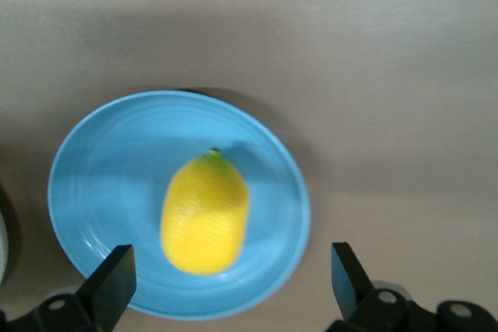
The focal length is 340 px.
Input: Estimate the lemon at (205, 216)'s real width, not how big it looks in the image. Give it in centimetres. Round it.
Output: 6 centimetres
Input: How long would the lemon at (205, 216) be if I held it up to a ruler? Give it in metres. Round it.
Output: 0.08 metres
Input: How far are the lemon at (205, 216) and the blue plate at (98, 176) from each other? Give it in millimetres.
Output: 106 millimetres
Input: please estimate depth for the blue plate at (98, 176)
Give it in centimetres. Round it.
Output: 26 centimetres
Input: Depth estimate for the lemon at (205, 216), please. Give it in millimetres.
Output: 209 millimetres
